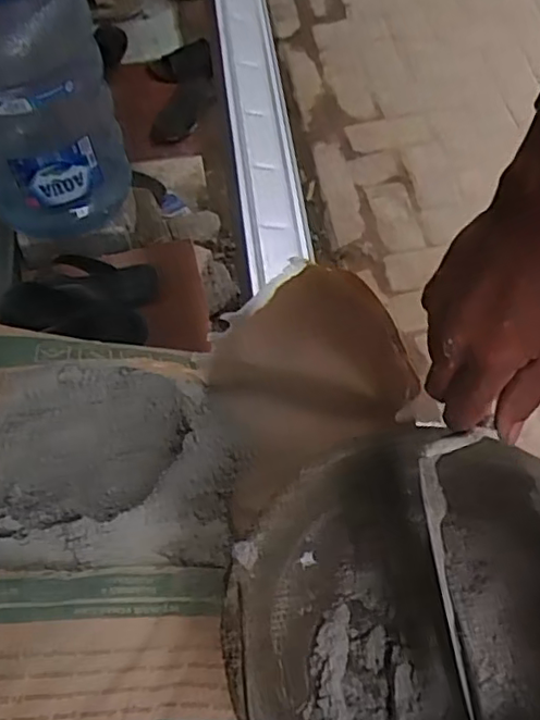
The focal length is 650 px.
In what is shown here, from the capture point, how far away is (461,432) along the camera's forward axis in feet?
1.32

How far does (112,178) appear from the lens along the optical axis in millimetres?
1137

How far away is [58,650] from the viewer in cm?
47.4

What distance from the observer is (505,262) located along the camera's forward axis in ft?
1.18

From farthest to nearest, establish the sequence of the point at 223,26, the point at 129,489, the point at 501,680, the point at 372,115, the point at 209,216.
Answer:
the point at 372,115 > the point at 209,216 > the point at 223,26 > the point at 129,489 > the point at 501,680

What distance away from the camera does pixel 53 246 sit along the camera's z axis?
1186mm

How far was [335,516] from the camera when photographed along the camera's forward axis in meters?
0.47

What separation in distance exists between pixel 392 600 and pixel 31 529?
29.3 cm

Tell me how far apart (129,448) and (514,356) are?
0.40 m

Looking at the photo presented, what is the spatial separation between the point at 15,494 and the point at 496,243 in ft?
1.49

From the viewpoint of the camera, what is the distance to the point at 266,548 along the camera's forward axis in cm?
43.2

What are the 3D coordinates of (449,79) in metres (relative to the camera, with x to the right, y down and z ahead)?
(0.411, -0.641, 1.553)

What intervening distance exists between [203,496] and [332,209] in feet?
3.26

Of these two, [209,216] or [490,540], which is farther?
[209,216]

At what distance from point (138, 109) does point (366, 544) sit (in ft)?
4.34

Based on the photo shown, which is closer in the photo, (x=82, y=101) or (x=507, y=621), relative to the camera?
(x=507, y=621)

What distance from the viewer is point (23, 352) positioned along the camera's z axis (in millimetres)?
657

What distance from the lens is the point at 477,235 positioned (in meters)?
0.38

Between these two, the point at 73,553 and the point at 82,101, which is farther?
the point at 82,101

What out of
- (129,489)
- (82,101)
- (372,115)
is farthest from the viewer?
(372,115)

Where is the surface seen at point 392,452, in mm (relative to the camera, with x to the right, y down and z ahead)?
(86, 65, 455)

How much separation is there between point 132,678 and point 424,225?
113.8cm

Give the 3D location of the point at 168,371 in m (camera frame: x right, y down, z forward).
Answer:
(-0.106, 0.013, 0.680)
